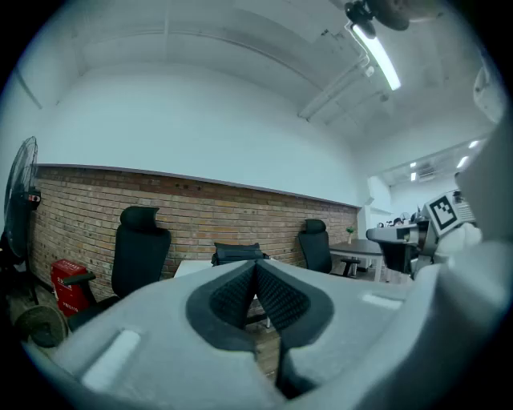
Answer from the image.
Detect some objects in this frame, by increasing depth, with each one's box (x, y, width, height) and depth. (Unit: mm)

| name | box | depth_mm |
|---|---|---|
| black bag | [212, 243, 57, 23] | 679 |
| black office chair | [298, 219, 63, 58] | 1309 |

